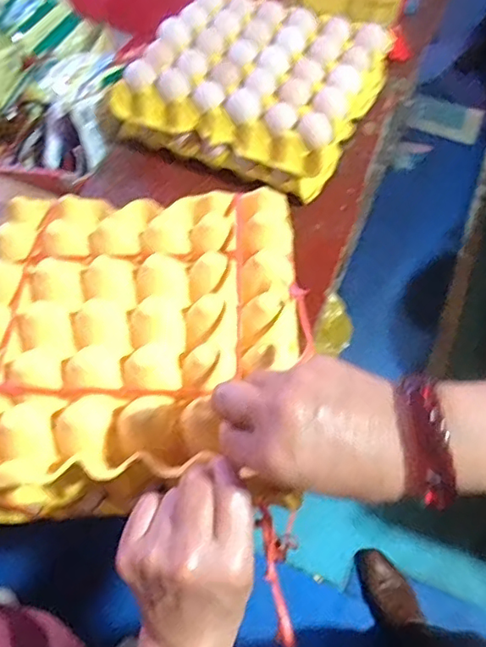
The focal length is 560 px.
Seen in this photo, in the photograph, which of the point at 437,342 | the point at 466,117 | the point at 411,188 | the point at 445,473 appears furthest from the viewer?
the point at 466,117

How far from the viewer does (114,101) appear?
31.20 inches

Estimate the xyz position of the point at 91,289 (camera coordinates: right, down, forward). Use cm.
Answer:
(-14.6, -3.3, 54.4)

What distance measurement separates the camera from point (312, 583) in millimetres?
1319

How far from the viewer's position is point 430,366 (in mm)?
1704

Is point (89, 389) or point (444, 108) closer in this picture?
point (89, 389)

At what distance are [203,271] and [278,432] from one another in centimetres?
25.6

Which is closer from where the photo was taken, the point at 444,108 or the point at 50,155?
the point at 50,155

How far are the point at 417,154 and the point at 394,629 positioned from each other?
154.3 cm

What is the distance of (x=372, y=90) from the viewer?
2.724 feet

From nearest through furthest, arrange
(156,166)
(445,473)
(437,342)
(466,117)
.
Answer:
(445,473) < (156,166) < (437,342) < (466,117)

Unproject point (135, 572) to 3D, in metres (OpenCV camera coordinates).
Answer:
(-0.063, 0.148, 0.335)

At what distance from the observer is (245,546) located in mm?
328

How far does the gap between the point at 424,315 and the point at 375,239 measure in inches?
11.29

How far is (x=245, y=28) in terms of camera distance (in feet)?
2.664

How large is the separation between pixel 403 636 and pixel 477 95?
1960 millimetres

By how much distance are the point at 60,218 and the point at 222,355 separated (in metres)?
0.245

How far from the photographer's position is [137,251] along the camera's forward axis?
56.5 cm

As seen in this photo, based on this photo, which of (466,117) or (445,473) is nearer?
(445,473)

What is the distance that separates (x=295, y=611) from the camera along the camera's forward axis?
1.283 metres

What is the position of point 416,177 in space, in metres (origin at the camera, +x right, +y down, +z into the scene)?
(0.621, -0.525, 2.007)

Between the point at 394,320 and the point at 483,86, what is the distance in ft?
4.003

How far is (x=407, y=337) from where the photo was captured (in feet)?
5.630
